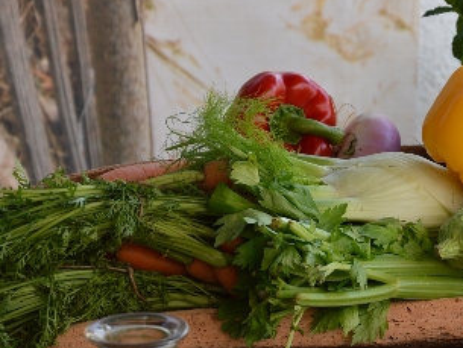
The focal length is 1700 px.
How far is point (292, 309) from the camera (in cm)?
124.0
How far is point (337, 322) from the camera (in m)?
1.258
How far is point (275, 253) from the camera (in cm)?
123.5
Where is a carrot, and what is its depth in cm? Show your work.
Pixel: (140, 170)
Opposite edges: (99, 177), (182, 164)
Apparent size = sqrt((182 - 99)**2 + (177 - 164)**2) = 84 px
True size ~ 7.0 cm
Depth = focal length * true size / apparent size = 1700 * 7.0 / 84 = 141.7 cm
